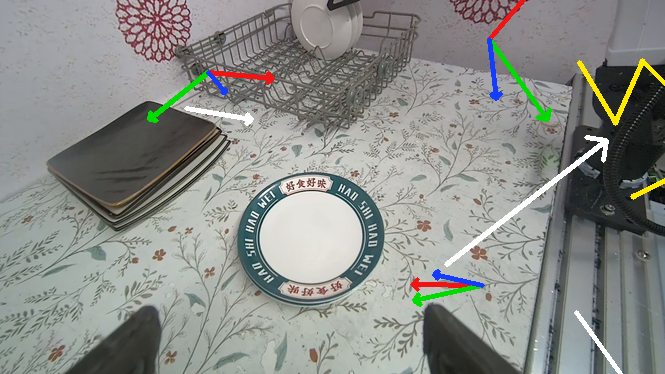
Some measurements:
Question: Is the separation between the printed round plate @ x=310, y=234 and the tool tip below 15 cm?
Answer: no

